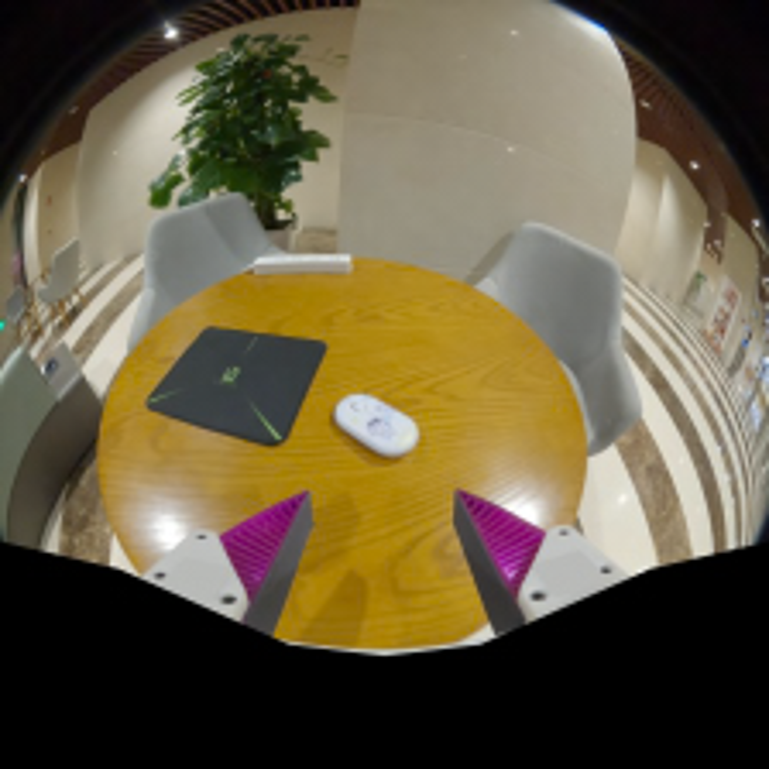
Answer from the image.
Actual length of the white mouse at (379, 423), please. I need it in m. Around 0.11m, longest side.
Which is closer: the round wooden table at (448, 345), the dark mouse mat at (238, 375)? The nearer one is the dark mouse mat.
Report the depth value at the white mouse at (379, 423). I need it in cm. The depth is 34cm.
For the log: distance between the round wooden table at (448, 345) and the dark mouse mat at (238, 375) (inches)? Roughly 13in.
